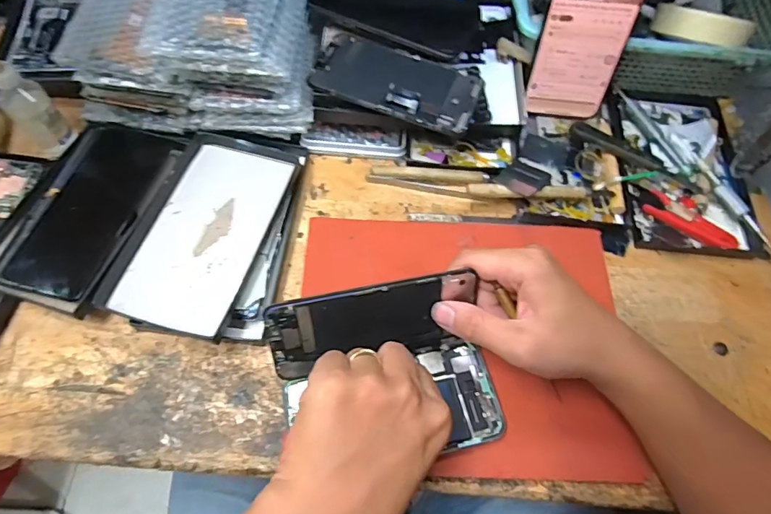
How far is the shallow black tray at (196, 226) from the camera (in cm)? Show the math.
Edge pixels: (242, 141), (152, 327)
Physical size: about 17.2 cm
Size in the image = sqrt((242 - 152)^2 + (327 - 141)^2) = 207 px
Focal length: about 480 px
Distance = focal length * physical size / size in the image = 480 * 17.2 / 207 = 39.9 cm
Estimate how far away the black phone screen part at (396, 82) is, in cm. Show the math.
Edge pixels: (315, 68), (471, 120)
Physical size: about 14.5 cm
Size in the image = sqrt((471 - 315)^2 + (120 - 68)^2) = 164 px
Distance = focal length * physical size / size in the image = 480 * 14.5 / 164 = 42.4 cm
